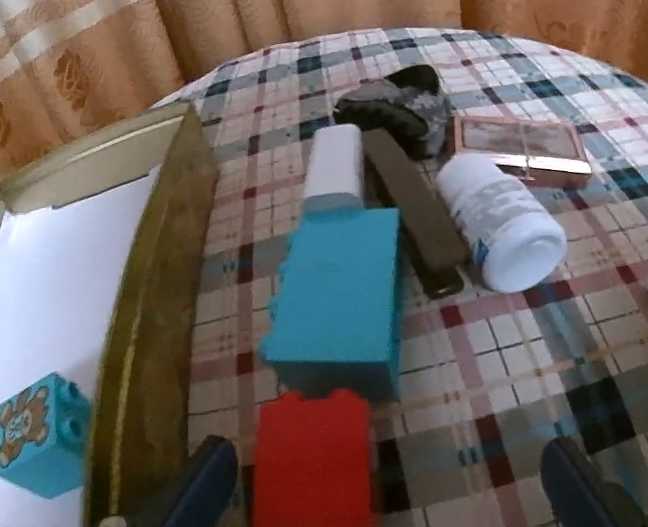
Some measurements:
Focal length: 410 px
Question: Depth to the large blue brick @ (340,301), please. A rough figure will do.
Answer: 128 millimeters.

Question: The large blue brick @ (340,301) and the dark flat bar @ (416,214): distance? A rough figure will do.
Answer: 52 millimeters.

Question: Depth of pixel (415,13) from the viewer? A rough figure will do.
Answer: 371 millimeters.

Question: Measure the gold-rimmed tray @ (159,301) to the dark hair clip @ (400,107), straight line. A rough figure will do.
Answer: 152 millimeters.

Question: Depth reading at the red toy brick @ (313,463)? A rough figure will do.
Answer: 97 millimeters.

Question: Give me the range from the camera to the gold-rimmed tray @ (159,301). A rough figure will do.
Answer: 142 millimeters.

